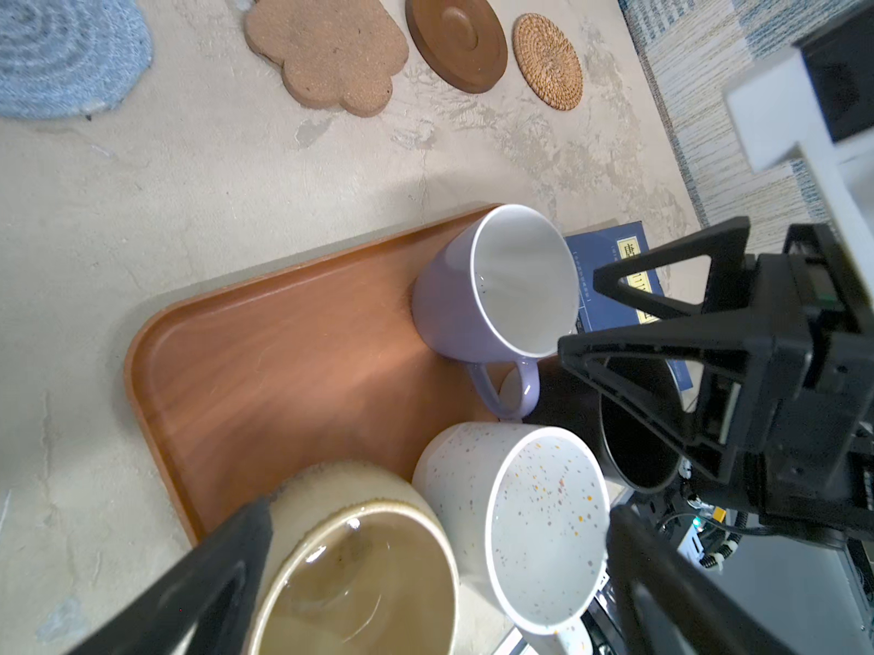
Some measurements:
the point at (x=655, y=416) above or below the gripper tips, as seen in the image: above
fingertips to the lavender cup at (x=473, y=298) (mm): 122
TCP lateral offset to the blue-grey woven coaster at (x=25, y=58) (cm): left 20.4
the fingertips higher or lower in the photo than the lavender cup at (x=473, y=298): lower
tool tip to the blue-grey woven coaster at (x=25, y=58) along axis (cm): 16.0
